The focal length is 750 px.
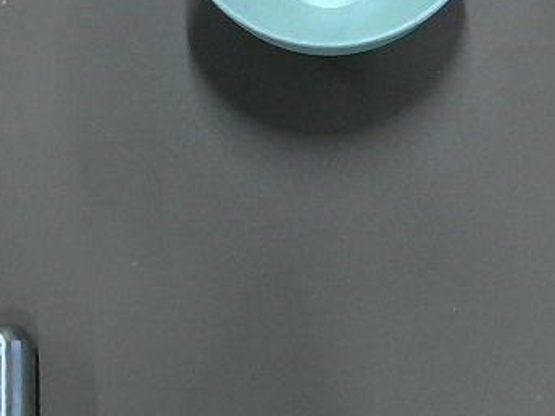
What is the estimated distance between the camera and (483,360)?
0.333 meters

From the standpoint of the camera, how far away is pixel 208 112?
35.8 cm

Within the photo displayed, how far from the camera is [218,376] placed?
0.340 m

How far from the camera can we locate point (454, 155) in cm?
34.6

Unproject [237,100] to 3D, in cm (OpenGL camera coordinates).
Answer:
(-1.9, 5.2, -35.8)

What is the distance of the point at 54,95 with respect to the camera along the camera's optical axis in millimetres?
364

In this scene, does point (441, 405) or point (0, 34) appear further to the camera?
point (0, 34)

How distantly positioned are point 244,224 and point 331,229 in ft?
0.133

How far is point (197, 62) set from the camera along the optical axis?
1.187ft

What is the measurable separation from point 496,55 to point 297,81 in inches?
3.75

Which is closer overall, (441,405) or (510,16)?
(441,405)

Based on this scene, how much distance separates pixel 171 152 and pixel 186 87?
0.033 metres

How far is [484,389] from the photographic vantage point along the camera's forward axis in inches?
13.03

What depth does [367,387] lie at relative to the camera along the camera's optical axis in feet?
1.098

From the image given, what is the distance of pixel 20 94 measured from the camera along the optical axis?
1.200 ft

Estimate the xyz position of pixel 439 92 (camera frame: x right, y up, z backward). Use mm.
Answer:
(77, 55, -351)

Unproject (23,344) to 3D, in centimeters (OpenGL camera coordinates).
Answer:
(-11.2, -6.0, -33.4)

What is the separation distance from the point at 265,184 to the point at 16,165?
12.1 cm

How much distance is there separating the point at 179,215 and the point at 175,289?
35mm

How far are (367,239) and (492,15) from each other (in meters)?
0.124

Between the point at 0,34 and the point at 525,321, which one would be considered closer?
the point at 525,321
